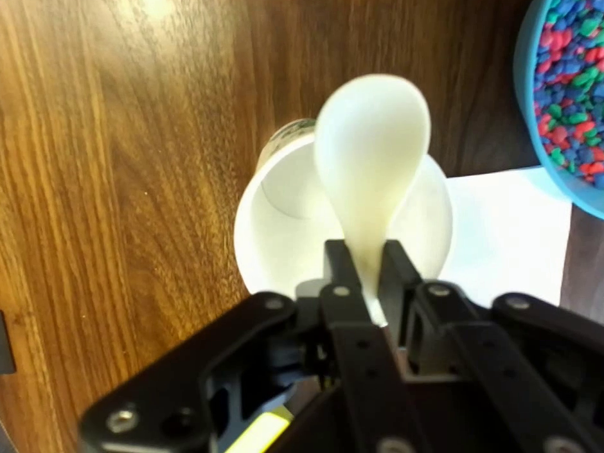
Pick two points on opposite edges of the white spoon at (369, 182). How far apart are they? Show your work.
Actual size: about 3.2 cm
Edge pixels: (315, 164), (405, 195)
Apparent size = sqrt((405 - 315)^2 + (195 - 164)^2) = 95 px
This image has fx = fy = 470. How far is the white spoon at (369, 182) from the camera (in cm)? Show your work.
Distance = focal length * actual size / apparent size = 470 * 3.2 / 95 = 15.8 cm
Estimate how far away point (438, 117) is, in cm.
28.4
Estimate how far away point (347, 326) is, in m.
0.10
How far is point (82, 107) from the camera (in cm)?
26.7
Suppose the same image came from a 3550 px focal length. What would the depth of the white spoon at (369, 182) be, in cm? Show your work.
Distance = focal length * actual size / apparent size = 3550 * 3.2 / 95 = 119.6 cm
